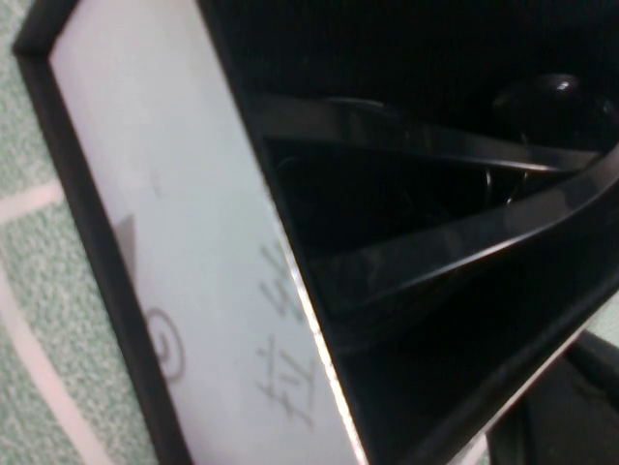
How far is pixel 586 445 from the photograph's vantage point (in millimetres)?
68

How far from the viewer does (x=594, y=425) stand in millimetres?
72

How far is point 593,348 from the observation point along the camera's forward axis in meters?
0.10
